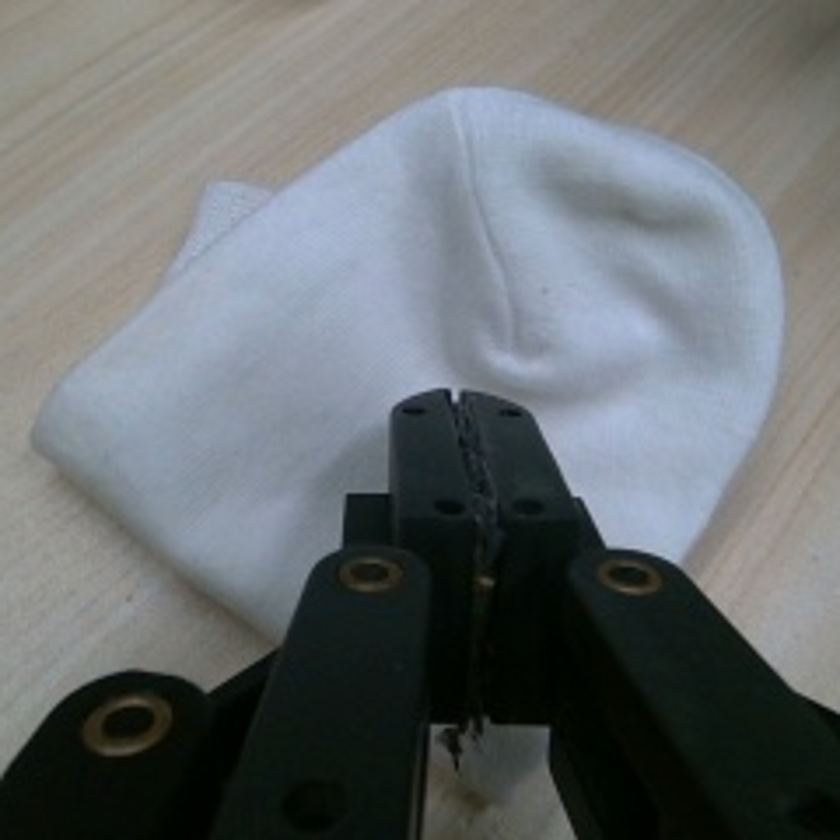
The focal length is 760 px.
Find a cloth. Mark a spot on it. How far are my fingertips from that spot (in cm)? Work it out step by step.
Where the fingertips would meet: pixel (457, 470), depth ≈ 11.4 cm
Cloth: pixel (512, 253), depth ≈ 9.5 cm
Forward = object depth − fingertip depth = 9.5 − 11.4 = -1.9 cm
Right of the fingertips ≈ 0.5 cm
Down from the fingertips ≈ -2.8 cm
Distance = √(forward² + right² + down²) = √((-1.9)² + 0.5² + (-2.8)²) = 3.4 cm
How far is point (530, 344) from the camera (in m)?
0.096
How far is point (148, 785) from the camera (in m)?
0.052
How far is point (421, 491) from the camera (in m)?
0.076
